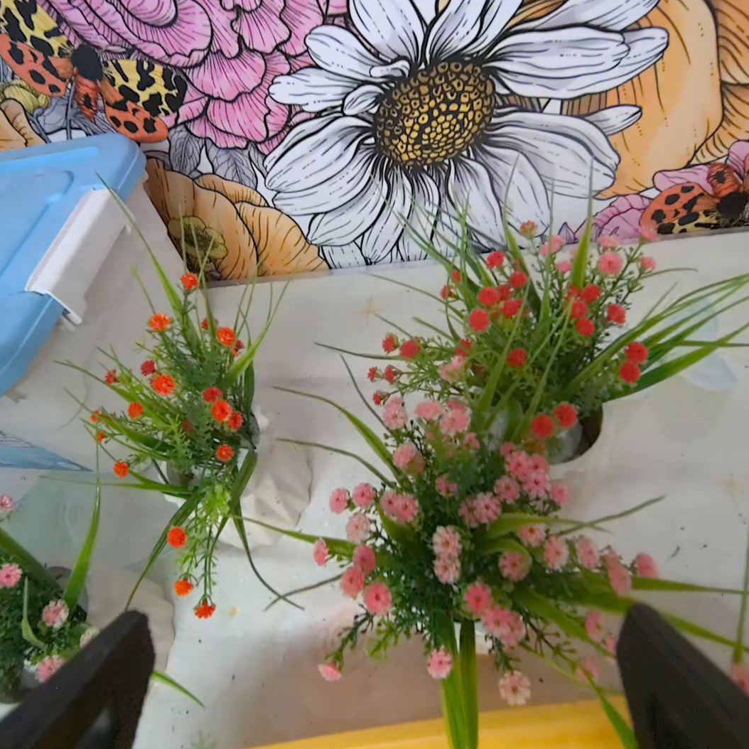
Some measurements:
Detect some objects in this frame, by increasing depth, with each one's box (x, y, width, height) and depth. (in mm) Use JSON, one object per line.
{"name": "pink artificial flower bunch", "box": [309, 393, 348, 312], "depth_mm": 188}
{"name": "red artificial flower bunch", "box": [90, 273, 173, 345], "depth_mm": 265}

